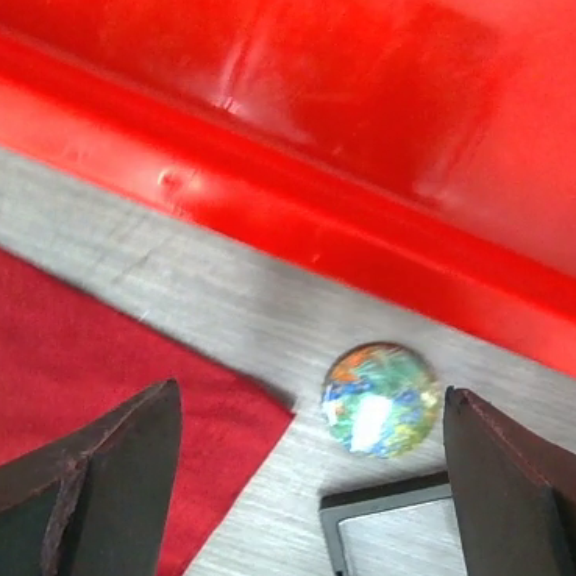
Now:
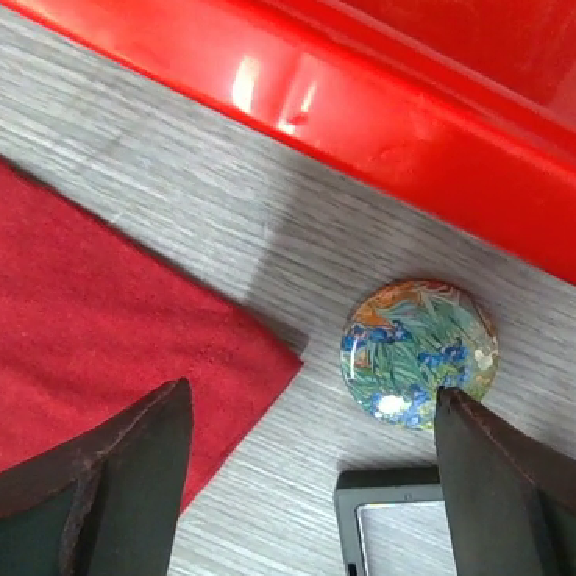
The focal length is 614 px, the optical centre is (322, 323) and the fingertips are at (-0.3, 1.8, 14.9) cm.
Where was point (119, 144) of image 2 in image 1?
[147, 260]
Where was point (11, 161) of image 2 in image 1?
[63, 278]
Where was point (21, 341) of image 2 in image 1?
[64, 416]
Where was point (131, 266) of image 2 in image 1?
[157, 350]
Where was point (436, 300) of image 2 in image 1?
[390, 359]
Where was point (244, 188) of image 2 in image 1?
[244, 287]
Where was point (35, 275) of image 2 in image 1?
[78, 363]
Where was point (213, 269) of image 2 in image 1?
[221, 348]
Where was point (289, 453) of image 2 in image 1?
[286, 489]
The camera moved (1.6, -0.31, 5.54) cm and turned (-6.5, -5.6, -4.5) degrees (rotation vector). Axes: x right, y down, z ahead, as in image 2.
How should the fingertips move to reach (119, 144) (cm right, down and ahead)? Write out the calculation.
Same point in image 1: (147, 260)
Lens distortion: small
With the camera's turn undone = (147, 260) rotated by (6.5, 5.6, 4.5) degrees = (216, 179)
Shift in x = 216 - 119 = 97 px
Pixels from centre = 216 - 322 = -106 px
Depth = (focal length * move right - pixels from centre * move ahead) / shift = (614 * 1.6 - (-106) * 5.54) / 97 = (982.4 - (-587.24)) / 97 = 1569.64 / 97 = 16.2 cm
Right of the camera = (x - centre x) * depth / focal length = (119 - 322) * 16.2 / 614 = -5.4 cm
Down from the camera = (y - centre y) * depth / focal length = (144 - 323) * 16.2 / 614 = -4.7 cm
From the fingertips = (right, down, depth) - fingertips = (-5.4, -4.7, 16.2) - (-0.3, 1.8, 14.9) = (-5.1, -6.5, 1.3) cm
If I closed now, would that point be between the fingertips? no
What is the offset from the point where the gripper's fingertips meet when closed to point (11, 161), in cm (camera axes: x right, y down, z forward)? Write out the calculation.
Same point in image 1: (63, 278)
Lens distortion: small
With the camera's turn undone = (63, 278) rotated by (6.5, 5.6, 4.5) degrees = (134, 192)
Shift in x = 134 - 11 = 123 px
Pixels from centre = 134 - 322 = -188 px
Depth = (focal length * move right - pixels from centre * move ahead) / shift = (614 * 1.6 - (-188) * 5.54) / 123 = (982.4 - (-1041.52)) / 123 = 2023.92 / 123 = 16.5 cm
Right of the camera = (x - centre x) * depth / focal length = (11 - 322) * 16.5 / 614 = -8.4 cm
Down from the camera = (y - centre y) * depth / focal length = (161 - 323) * 16.5 / 614 = -4.4 cm
From the fingertips = (right, down, depth) - fingertips = (-8.4, -4.4, 16.5) - (-0.3, 1.8, 14.9) = (-8.1, -6.2, 1.6) cm
If I closed now, would that point be between the fingertips? no
